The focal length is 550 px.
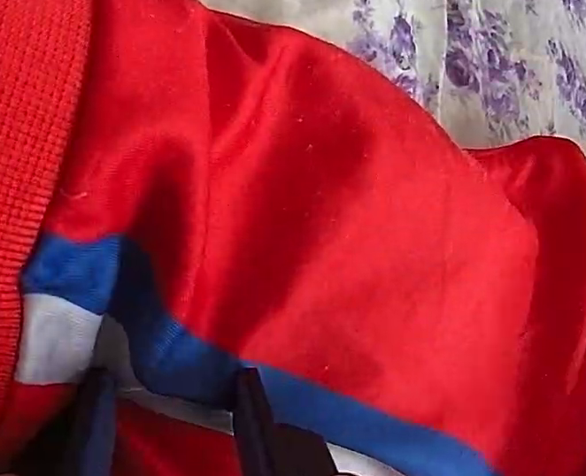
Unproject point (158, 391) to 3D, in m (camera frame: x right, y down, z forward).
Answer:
(-0.026, 0.031, 0.103)

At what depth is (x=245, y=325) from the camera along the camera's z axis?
0.354ft

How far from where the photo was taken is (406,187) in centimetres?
14.0

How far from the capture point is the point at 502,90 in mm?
235

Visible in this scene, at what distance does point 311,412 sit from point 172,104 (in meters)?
0.07

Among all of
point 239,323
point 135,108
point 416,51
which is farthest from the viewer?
point 416,51

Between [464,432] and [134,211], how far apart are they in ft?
0.46

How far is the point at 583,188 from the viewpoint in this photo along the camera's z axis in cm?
21.3

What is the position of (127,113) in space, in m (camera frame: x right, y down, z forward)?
(-0.025, -0.020, 0.080)

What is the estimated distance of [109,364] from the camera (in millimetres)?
95

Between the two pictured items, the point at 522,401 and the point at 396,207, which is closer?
the point at 396,207

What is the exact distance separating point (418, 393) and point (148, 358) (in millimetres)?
85

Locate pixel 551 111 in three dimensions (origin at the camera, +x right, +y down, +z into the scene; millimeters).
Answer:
(141, -66, 264)

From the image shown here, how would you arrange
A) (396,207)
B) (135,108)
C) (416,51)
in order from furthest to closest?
(416,51)
(396,207)
(135,108)

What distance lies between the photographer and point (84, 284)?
0.09m

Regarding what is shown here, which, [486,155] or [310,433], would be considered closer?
[310,433]

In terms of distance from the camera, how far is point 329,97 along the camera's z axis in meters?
0.13

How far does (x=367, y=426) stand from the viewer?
0.13 meters

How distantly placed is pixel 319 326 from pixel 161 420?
0.04 meters

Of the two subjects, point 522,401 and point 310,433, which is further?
point 522,401

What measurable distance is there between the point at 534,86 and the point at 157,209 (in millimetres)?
236

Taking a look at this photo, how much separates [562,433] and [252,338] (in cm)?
17.7

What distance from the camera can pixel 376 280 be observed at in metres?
0.13
